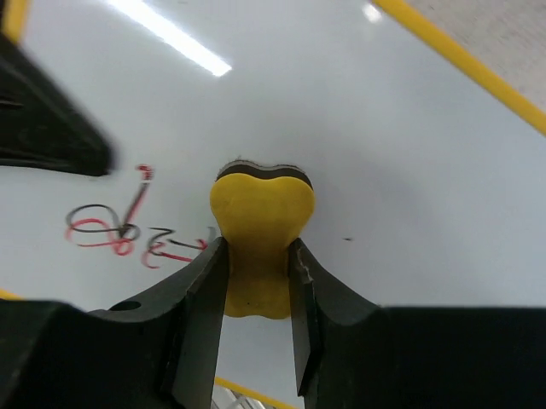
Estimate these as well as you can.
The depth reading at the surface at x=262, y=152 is 5.3 inches.
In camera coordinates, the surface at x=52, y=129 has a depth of 4.8 inches.
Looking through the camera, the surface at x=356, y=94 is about 4.9 inches away.
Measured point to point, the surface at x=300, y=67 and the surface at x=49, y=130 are 3.7 inches apart.
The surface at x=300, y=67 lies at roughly 4.7 inches from the camera.
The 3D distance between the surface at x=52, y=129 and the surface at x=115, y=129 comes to 0.9 inches.
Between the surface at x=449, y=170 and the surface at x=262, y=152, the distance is 3.2 inches.
